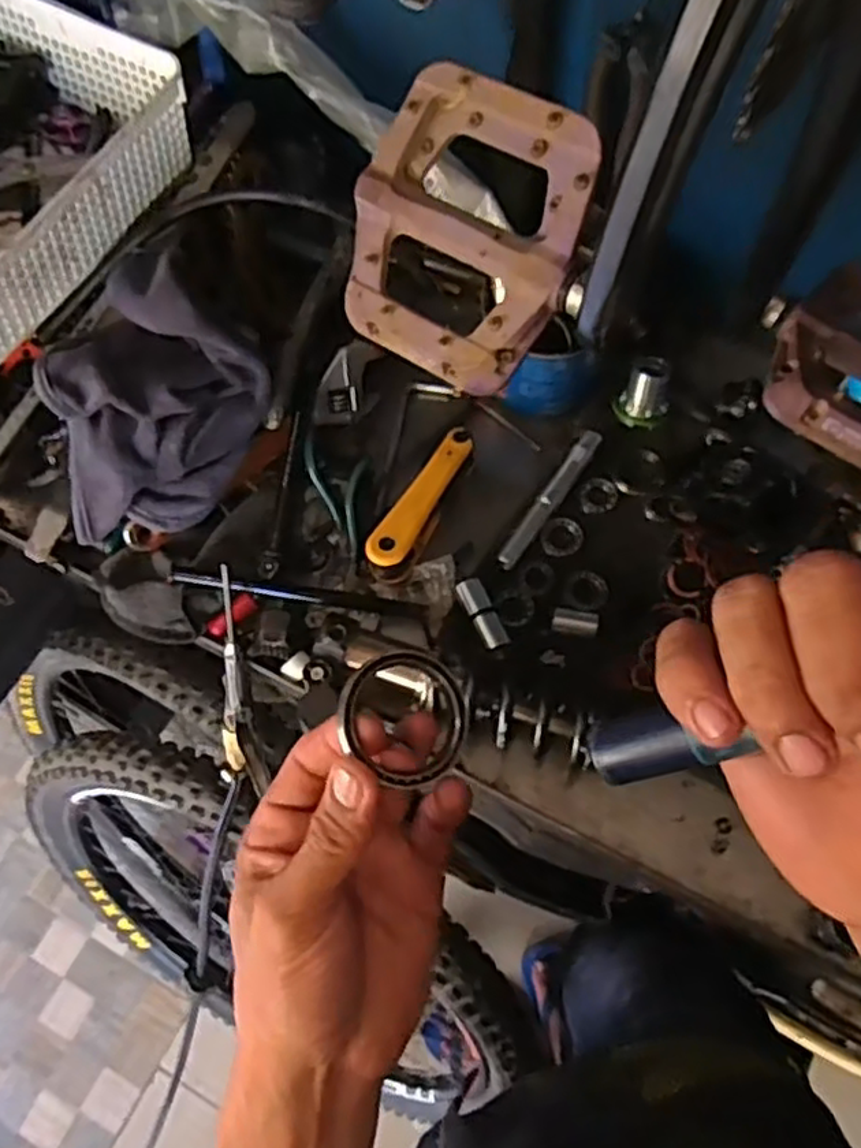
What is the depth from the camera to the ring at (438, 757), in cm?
31.9
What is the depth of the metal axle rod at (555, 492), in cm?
64.3
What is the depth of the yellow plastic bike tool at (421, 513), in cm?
62.6
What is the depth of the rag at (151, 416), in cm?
57.7
